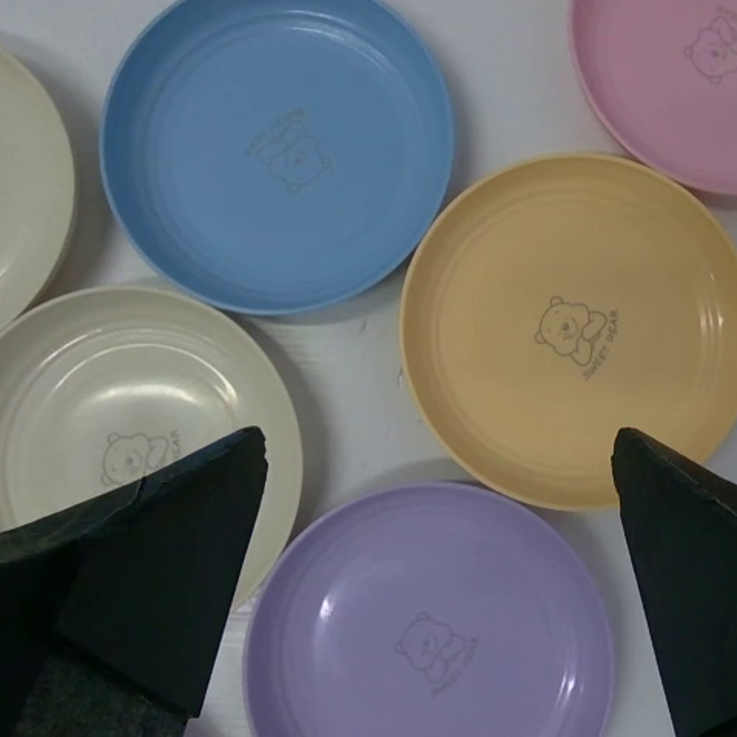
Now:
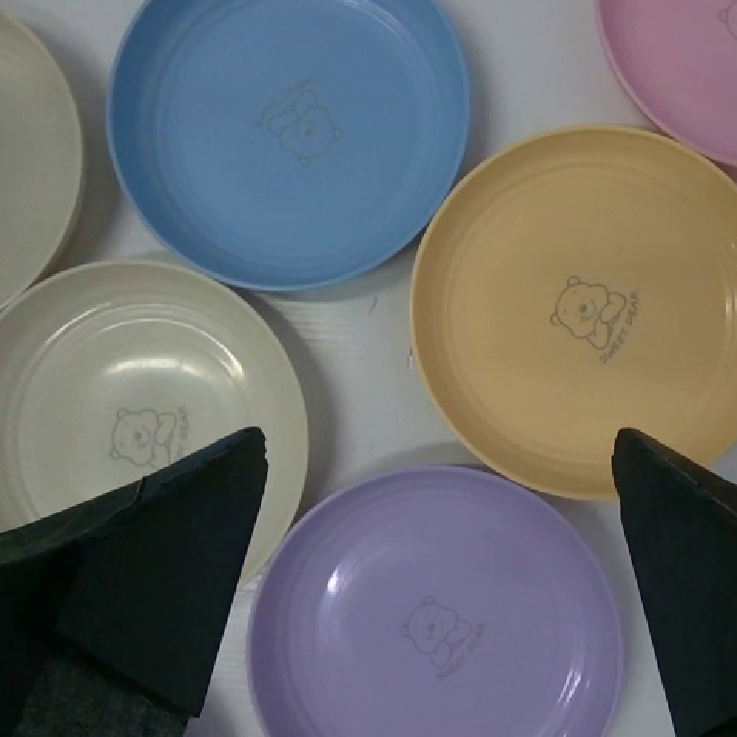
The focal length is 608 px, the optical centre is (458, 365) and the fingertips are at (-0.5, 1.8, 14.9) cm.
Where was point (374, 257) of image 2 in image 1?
[364, 281]
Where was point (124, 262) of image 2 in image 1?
[116, 289]
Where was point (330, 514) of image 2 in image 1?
[324, 533]
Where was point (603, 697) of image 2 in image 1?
[597, 704]
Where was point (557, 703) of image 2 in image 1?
[552, 712]
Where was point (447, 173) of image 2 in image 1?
[434, 200]
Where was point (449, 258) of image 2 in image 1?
[436, 281]
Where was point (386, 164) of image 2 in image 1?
[373, 191]
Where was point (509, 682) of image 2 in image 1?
[504, 693]
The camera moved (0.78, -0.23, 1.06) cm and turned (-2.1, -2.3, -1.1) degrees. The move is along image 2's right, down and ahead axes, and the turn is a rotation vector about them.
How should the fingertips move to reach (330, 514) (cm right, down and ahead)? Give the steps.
In image 1: (324, 533)
Lens distortion: small
With the camera's turn undone = (324, 533) rotated by (2.1, 2.3, 1.1) degrees = (348, 506)
Shift in x = 348 − 330 = 18 px
Pixels from centre = 348 − 458 = -110 px
Depth = (focal length × move right − pixels from centre × move ahead) ÷ shift = (608 × 0.78 − (-110) × 1.06) ÷ 18 = (474.24 − (-116.6)) ÷ 18 = 590.84 ÷ 18 = 32.8 cm
Right of the camera = (x − centre x) × depth ÷ focal length = (330 − 458) × 32.8 ÷ 608 = -6.9 cm
Down from the camera = (y − centre y) × depth ÷ focal length = (514 − 365) × 32.8 ÷ 608 = 8.0 cm
Offset = (right, down, depth) − fingertips = (-6.9, 8.0, 32.8) − (-0.5, 1.8, 14.9) = (-6.4, 6.2, 17.9) cm
Is that point where the fingertips would close? no
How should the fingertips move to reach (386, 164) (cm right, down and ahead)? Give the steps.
In image 1: (373, 191)
Lens distortion: small
With the camera's turn undone = (373, 191) rotated by (2.1, 2.3, 1.1) degrees = (401, 166)
Shift in x = 401 − 386 = 15 px
Pixels from centre = 401 − 458 = -57 px
Depth = (focal length × move right − pixels from centre × move ahead) ÷ shift = (608 × 0.78 − (-57) × 1.06) ÷ 15 = (474.24 − (-60.42)) ÷ 15 = 534.66 ÷ 15 = 35.6 cm
Right of the camera = (x − centre x) × depth ÷ focal length = (386 − 458) × 35.6 ÷ 608 = -4.2 cm
Down from the camera = (y − centre y) × depth ÷ focal length = (164 − 365) × 35.6 ÷ 608 = -11.8 cm
Offset = (right, down, depth) − fingertips = (-4.2, -11.8, 35.6) − (-0.5, 1.8, 14.9) = (-3.7, -13.6, 20.7) cm
Is that point where the fingertips would close? no
